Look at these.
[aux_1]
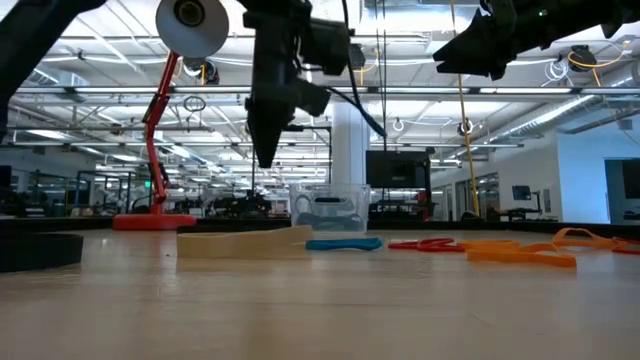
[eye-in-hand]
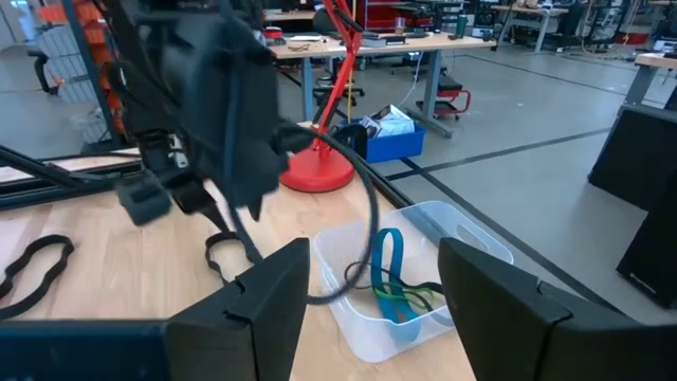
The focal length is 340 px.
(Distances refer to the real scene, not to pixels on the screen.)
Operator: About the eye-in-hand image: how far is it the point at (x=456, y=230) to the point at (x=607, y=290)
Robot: 5.0 ft
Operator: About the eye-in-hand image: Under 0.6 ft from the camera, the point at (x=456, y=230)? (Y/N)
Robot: N
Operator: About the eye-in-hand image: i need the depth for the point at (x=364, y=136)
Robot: 2.6 ft
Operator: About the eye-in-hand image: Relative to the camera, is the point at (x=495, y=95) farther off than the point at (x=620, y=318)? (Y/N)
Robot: Y
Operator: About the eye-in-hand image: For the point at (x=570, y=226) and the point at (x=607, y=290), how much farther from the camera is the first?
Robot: 1.3 ft
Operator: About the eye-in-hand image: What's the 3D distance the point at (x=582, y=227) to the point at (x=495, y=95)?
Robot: 8.2 ft
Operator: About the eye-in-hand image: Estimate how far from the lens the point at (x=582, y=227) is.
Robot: 6.1 ft
